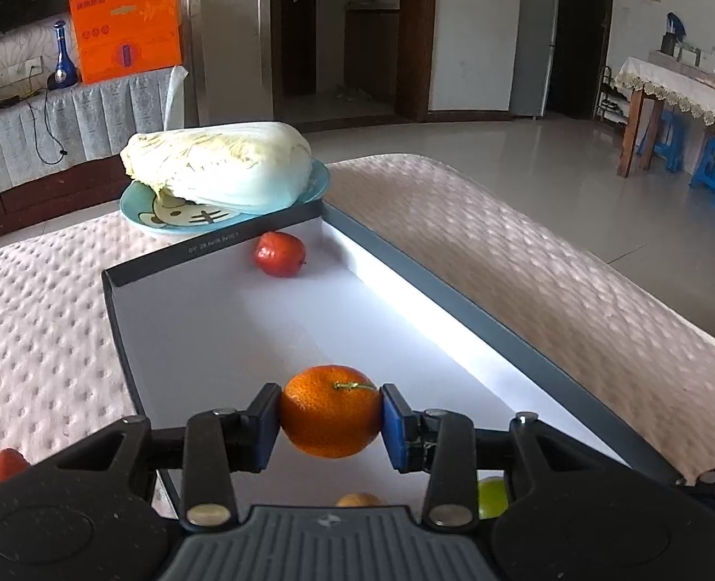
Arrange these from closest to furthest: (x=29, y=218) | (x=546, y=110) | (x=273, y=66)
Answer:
(x=29, y=218), (x=273, y=66), (x=546, y=110)

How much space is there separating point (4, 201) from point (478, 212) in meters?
1.763

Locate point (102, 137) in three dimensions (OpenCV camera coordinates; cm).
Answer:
(-97.9, -60.6, 128.6)

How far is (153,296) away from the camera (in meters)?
0.251

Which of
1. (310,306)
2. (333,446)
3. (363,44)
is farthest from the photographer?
(363,44)

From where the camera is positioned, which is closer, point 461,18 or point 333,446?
point 333,446

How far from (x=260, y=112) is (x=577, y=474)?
2.176 metres

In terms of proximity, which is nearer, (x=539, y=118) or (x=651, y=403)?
(x=651, y=403)

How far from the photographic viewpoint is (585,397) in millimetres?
169

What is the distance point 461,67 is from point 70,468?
9.384 feet

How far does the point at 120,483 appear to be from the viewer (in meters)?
0.061

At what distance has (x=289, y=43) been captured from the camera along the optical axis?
279.2 cm

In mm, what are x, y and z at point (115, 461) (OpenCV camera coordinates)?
(-50, 36, 69)

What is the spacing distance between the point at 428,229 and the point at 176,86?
140.5 cm

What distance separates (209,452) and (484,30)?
9.736ft

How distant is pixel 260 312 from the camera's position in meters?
0.266

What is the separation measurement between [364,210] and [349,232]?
10.4 centimetres

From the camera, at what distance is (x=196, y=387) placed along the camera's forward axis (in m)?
0.212

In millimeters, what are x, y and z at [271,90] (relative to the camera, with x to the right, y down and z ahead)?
(-431, -1034, 1899)

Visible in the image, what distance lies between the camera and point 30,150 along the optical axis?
1138 millimetres

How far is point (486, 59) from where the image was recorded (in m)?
2.412

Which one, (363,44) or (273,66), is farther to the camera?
(363,44)

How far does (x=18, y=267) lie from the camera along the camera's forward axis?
29.7 cm
